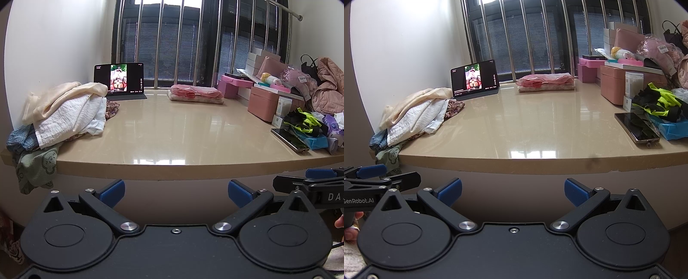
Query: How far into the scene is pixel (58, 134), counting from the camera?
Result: 0.309m.
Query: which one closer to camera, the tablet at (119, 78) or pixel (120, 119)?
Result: Pixel (120, 119).
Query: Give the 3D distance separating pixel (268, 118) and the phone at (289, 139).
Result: 0.182m.
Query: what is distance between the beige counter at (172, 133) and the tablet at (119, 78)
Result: 0.587m.
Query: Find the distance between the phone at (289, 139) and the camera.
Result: 0.451m.
